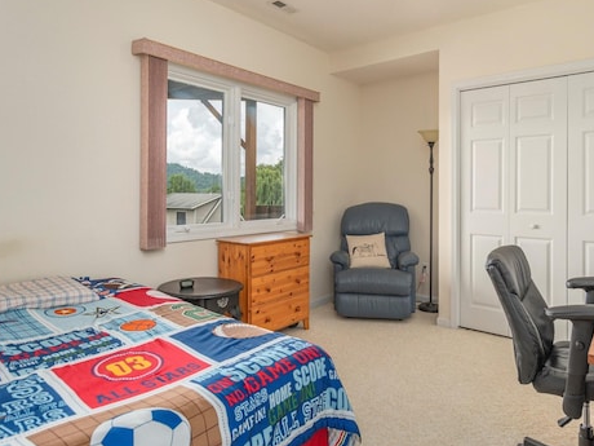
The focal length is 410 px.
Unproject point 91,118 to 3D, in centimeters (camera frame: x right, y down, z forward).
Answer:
(-130, -68, 271)

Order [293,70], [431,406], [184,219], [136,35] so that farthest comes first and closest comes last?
[293,70]
[184,219]
[136,35]
[431,406]

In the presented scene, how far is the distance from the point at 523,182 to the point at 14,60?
3580mm

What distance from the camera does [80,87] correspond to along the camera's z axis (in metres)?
2.64

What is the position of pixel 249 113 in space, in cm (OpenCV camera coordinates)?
(-43, -104, 382)

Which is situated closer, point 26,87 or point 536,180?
point 26,87

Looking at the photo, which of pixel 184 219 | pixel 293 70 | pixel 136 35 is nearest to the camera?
pixel 136 35

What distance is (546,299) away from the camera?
3.17m

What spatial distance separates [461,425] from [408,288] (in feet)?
5.45

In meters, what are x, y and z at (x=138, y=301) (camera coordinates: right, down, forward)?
(-0.82, 0.40, 2.30)

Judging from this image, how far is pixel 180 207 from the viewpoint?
335 centimetres

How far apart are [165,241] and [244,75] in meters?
1.53

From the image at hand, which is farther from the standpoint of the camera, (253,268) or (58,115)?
(253,268)

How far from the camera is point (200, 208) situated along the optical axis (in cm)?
349

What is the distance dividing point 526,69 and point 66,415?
139 inches

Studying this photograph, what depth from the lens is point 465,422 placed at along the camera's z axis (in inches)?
85.9

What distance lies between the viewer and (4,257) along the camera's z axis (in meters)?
2.44

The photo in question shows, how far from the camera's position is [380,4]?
3144 millimetres

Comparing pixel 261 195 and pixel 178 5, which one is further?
pixel 261 195

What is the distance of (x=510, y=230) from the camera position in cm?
330

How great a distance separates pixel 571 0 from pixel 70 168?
3706 millimetres

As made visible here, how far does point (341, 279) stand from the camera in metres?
3.89

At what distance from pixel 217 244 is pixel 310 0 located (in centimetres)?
212
